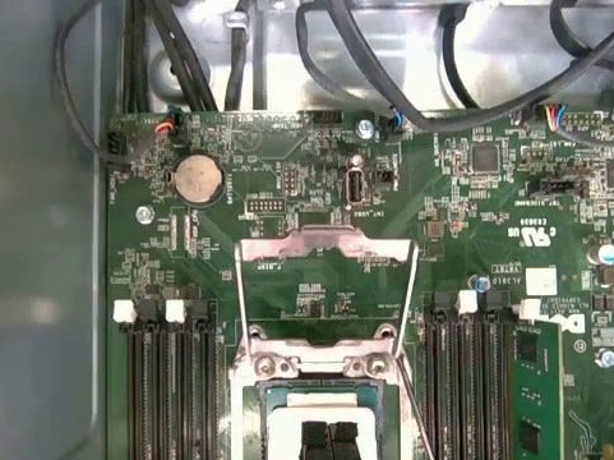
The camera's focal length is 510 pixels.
The camera's distance to the cpu cover seen at (328, 249) comes out to 8.4 in.
When the spot at pixel (15, 114) and the spot at pixel (179, 362) are compared by distance to the camera, the closer is the spot at pixel (15, 114).
From the lens, the spot at pixel (155, 10) is about 9.0 in away.
Looking through the camera, the spot at pixel (598, 432) is about 8.2 in away.
Looking through the camera, the spot at pixel (125, 337) is about 8.3 in away.
The camera is separated from the spot at pixel (129, 219) by 8.5 in.
In camera coordinates, the spot at pixel (541, 67) has a depth of 9.3 in.
